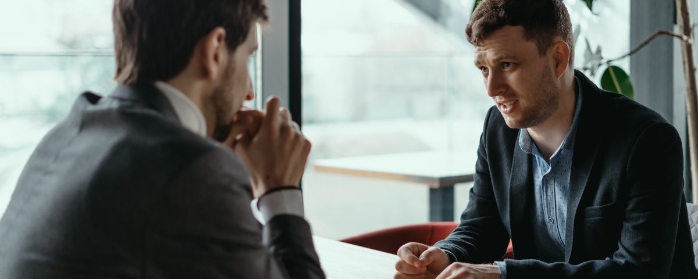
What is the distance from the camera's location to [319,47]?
3451mm

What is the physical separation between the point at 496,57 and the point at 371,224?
2.72 meters

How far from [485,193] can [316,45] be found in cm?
164

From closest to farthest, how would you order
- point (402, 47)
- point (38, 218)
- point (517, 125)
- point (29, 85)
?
1. point (38, 218)
2. point (517, 125)
3. point (29, 85)
4. point (402, 47)

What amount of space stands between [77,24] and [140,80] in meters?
1.55

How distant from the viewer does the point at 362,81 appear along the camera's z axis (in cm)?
375

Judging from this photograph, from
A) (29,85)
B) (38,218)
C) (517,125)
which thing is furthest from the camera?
(29,85)

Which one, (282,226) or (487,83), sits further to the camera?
(487,83)

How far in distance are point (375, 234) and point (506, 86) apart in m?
0.76

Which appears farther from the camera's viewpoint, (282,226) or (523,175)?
(523,175)

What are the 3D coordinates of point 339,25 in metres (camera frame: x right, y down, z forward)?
(-0.04, -0.55, 3.51)

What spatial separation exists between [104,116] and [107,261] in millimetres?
204

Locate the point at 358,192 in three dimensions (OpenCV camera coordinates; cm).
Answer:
(5, 32, 434)

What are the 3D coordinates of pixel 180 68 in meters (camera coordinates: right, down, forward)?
(-0.24, -0.10, 1.04)

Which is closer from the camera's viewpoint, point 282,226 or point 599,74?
point 282,226

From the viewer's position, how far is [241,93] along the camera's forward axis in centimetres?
115

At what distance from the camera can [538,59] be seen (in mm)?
1804

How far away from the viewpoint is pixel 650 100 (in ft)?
13.3

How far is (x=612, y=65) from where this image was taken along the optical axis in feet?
9.51

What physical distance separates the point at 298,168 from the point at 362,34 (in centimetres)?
258

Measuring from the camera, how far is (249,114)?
1.25 m

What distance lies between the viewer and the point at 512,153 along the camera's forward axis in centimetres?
194

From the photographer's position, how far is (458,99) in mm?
3902
